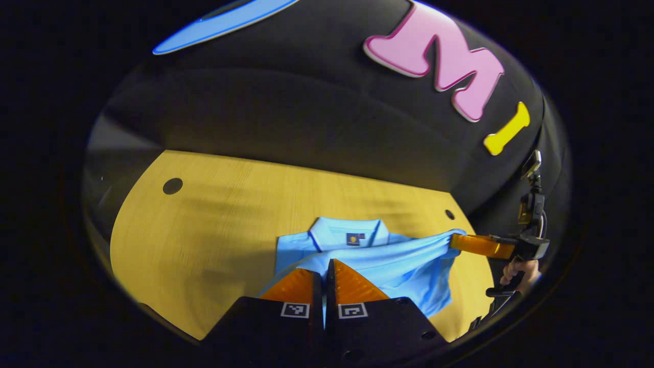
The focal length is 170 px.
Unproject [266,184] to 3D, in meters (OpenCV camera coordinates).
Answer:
(-0.138, -0.007, 0.338)

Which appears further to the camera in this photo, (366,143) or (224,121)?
(366,143)

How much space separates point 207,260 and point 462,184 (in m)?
0.852

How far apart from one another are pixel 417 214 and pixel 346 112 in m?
0.373

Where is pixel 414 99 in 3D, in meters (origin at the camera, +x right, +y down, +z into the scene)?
(0.146, -0.173, 0.219)

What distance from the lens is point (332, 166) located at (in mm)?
395

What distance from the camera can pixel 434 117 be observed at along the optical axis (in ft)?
0.828

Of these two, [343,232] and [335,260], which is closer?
[335,260]

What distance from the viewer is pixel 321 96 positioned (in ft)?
0.707

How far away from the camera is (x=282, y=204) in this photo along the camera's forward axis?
31.6 cm

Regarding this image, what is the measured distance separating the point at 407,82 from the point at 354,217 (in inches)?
12.48

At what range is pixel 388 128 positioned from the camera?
284 millimetres

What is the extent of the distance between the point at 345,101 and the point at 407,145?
0.186 meters

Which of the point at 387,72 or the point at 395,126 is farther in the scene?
the point at 395,126

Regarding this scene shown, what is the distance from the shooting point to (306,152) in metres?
0.343

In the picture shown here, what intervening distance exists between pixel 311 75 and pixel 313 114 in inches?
3.12

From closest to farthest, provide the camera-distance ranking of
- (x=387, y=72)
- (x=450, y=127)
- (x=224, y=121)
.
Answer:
(x=387, y=72)
(x=224, y=121)
(x=450, y=127)

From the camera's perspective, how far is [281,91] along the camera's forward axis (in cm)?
19.9

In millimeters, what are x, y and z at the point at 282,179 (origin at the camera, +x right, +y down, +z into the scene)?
(-108, -20, 364)

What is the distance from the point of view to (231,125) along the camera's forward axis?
246 millimetres

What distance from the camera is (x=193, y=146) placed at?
27.8 centimetres

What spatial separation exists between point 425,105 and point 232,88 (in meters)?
0.328

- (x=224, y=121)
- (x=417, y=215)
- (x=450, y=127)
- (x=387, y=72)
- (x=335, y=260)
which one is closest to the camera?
(x=335, y=260)
